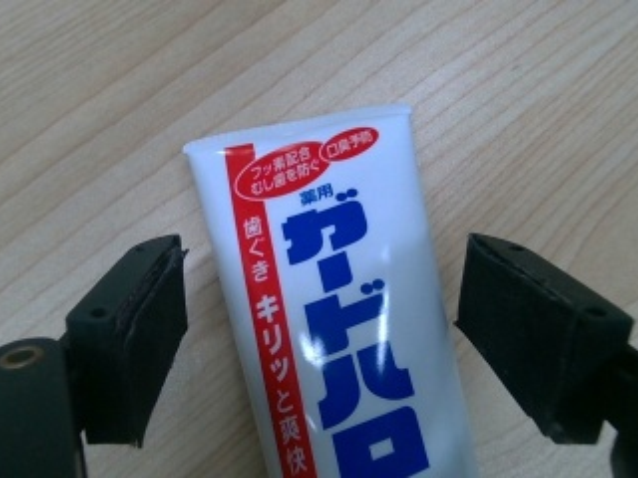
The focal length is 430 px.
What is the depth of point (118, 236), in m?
0.121
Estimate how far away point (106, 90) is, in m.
0.127
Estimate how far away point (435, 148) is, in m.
0.123
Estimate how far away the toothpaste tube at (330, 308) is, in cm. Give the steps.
Physical size ≈ 4.7 cm
Edges: (233, 326), (439, 288)
Size in pixels = √((439 - 233)² + (326 - 288)²) = 209 px
Depth = focal length × physical size / size in pixels = 430 × 4.7 / 209 = 9.7 cm
